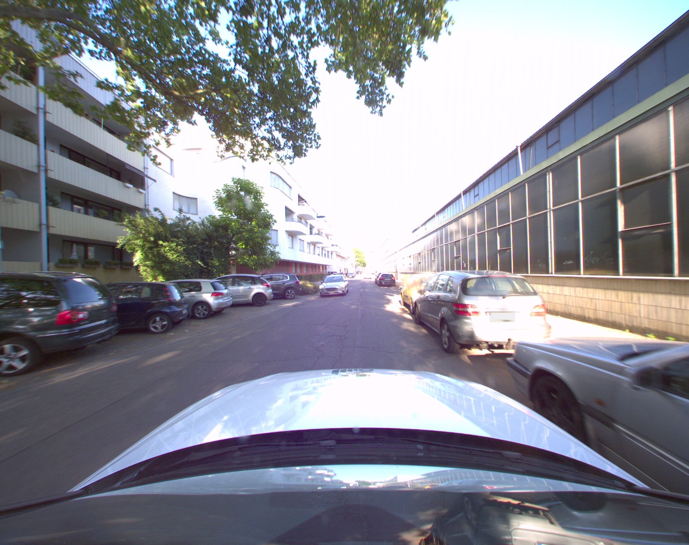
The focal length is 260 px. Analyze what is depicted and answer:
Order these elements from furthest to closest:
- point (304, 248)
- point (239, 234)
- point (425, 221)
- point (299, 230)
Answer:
point (425, 221) → point (304, 248) → point (299, 230) → point (239, 234)

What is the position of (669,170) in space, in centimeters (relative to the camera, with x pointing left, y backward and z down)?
(-586, -471, -182)

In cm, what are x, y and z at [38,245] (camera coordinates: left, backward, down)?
(1499, -1244, -120)

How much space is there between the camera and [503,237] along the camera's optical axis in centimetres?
1020

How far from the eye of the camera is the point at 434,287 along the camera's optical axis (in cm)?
622

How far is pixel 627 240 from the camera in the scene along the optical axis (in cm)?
546

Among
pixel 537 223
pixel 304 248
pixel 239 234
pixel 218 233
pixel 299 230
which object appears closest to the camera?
pixel 537 223

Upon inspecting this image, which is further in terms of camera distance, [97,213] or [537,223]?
[97,213]

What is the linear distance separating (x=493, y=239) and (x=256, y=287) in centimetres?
1132

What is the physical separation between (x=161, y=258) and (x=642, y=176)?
18.5m

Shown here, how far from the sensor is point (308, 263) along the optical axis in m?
41.2

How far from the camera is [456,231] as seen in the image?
1536cm

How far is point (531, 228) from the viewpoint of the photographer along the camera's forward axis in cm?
864

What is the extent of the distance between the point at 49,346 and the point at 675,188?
11.5 metres

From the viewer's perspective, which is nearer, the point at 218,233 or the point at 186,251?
the point at 186,251

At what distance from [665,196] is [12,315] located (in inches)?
466

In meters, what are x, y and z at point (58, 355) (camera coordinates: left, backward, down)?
(5.31, -4.70, 1.52)

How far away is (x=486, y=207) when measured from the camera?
11684 mm

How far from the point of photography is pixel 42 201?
12.5 metres

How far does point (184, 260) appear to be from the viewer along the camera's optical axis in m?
15.2

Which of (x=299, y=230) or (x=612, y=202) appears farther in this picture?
(x=299, y=230)

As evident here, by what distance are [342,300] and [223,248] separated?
32.6 feet

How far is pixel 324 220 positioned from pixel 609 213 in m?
41.2
